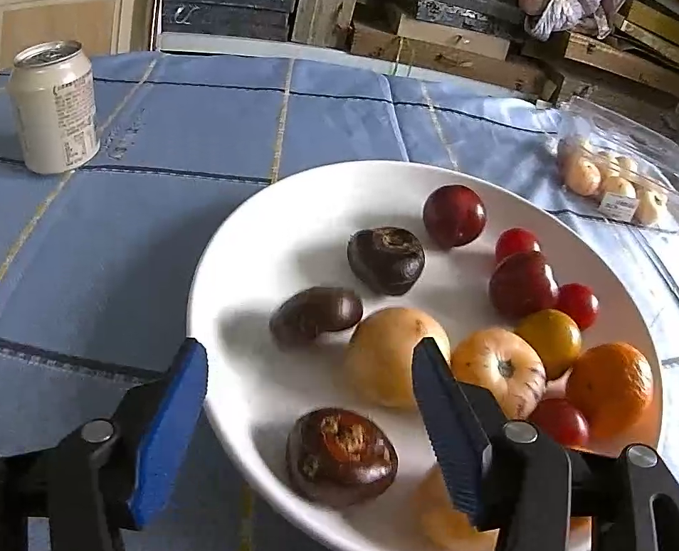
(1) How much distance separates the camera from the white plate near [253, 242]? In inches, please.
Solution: Close to 8.8 in.
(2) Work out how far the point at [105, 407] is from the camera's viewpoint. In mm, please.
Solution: Its depth is about 170 mm.
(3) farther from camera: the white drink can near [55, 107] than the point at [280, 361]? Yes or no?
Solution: yes
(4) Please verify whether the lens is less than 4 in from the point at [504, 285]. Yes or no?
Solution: no
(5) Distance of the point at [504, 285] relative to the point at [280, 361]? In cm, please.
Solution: Roughly 12.6 cm.
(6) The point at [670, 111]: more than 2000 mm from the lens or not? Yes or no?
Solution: no
